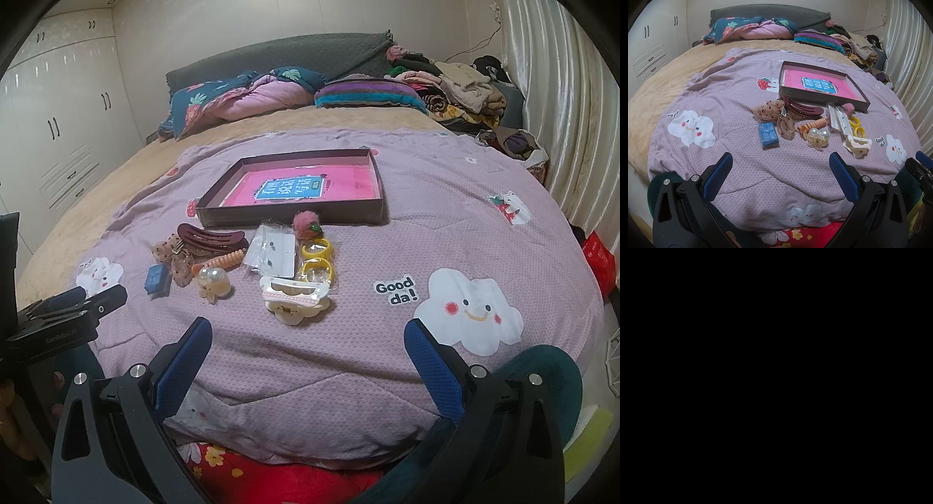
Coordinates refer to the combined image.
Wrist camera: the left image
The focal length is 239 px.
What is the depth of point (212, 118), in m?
1.201
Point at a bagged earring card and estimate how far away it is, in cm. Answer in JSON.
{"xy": [271, 252], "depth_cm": 28.8}
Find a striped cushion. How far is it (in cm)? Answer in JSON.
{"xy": [368, 95], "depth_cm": 104.0}
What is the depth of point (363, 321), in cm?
22.9
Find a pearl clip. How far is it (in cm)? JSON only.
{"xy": [214, 285], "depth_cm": 26.2}
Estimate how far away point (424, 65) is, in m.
1.231
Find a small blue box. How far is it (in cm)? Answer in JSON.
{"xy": [157, 280], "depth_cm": 27.9}
